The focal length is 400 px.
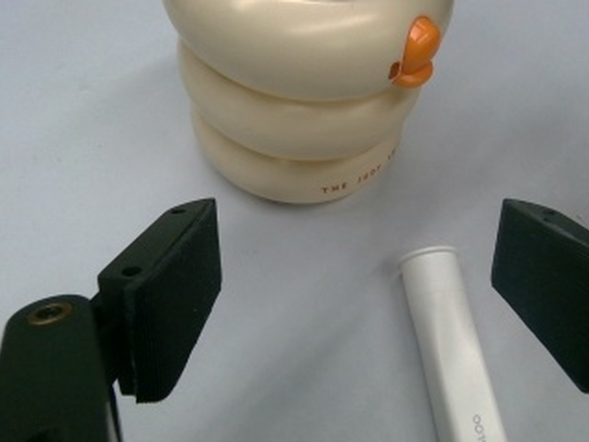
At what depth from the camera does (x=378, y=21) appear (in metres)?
0.114

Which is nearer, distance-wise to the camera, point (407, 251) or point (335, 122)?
point (335, 122)

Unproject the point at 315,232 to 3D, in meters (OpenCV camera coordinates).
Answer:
(0.010, 0.006, 0.188)

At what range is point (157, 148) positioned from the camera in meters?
0.208

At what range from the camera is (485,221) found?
0.640ft

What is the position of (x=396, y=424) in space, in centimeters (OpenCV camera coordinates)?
(3.9, 7.8, 15.0)

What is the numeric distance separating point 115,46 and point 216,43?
15.2 centimetres

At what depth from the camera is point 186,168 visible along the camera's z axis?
0.202 metres

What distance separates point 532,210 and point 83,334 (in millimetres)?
94

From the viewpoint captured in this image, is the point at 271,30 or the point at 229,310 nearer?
the point at 271,30

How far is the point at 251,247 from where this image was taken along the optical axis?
0.183 m

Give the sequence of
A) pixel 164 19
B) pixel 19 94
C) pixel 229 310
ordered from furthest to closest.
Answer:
pixel 164 19 > pixel 19 94 > pixel 229 310

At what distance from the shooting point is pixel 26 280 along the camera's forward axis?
172mm

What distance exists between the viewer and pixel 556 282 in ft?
0.260

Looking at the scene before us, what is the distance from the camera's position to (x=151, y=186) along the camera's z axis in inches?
7.73

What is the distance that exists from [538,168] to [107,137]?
0.231 metres

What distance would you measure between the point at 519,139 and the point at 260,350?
0.188m
